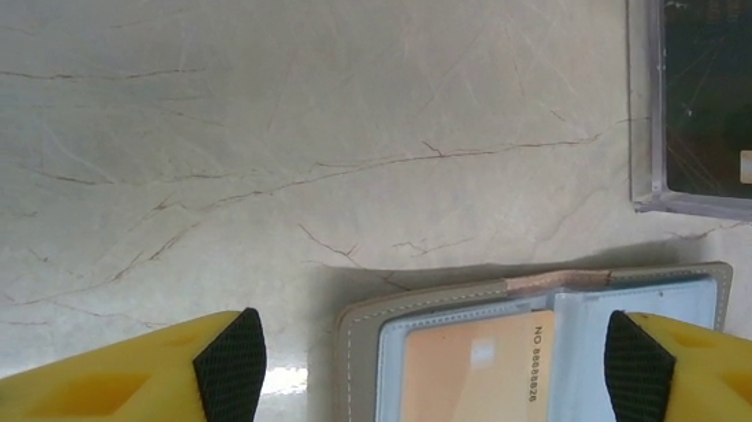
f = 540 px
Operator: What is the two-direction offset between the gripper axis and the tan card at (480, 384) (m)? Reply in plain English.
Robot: The sideways and vertical offset from the gripper's axis to the tan card at (480, 384) is 0.014 meters to the right and 0.066 meters down.
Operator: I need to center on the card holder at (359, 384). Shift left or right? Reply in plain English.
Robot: For alignment with the card holder at (359, 384), the direction of travel is left.
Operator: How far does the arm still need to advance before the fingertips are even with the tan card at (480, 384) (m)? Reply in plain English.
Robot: The forward distance from the fingertips along the gripper's axis to the tan card at (480, 384) is 0.045 meters.
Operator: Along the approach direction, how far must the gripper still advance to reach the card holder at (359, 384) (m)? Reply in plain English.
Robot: Along the tool axis, the card holder at (359, 384) sits beyond the tool tip by 0.040 meters.
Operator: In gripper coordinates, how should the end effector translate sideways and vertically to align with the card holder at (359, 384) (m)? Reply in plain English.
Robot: To line the gripper up with the card holder at (359, 384) in its own frame, it should move 0.021 meters to the left and 0.060 meters down.
